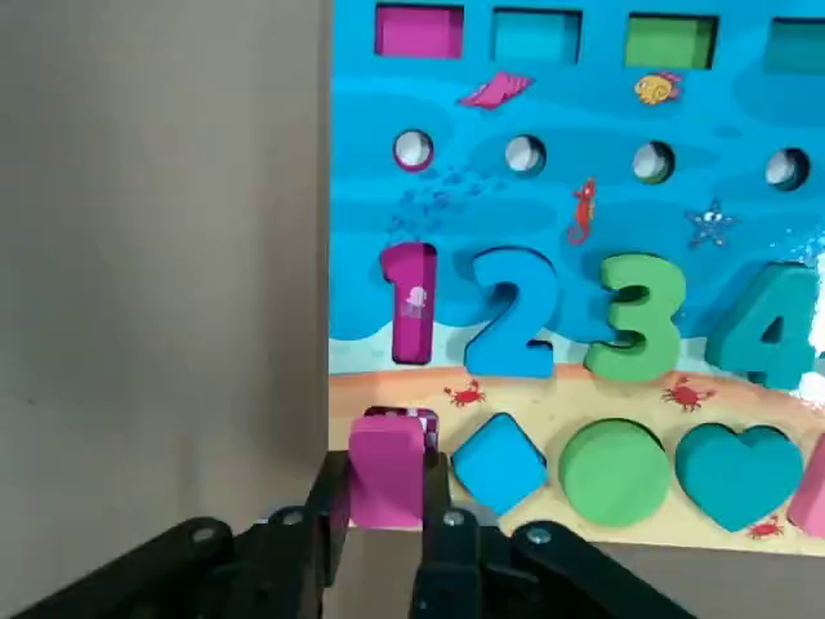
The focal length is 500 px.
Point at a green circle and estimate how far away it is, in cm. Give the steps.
Pixel: (615, 473)
Opposite edges: (558, 473), (670, 473)
Span in pixels = 670 - 558 = 112 px
Actual span ≈ 3.8 cm
Distance = focal length * actual span / span in pixels = 500 * 3.8 / 112 = 17.0 cm
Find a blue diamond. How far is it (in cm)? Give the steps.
Pixel: (502, 466)
Opposite edges: (473, 434), (524, 498)
Span in pixels = sqrt((524 - 473)^2 + (498 - 434)^2) = 82 px
Actual span ≈ 2.9 cm
Distance = focal length * actual span / span in pixels = 500 * 2.9 / 82 = 17.7 cm
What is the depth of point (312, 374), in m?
0.175
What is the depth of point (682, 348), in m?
0.166
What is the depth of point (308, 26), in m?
0.154
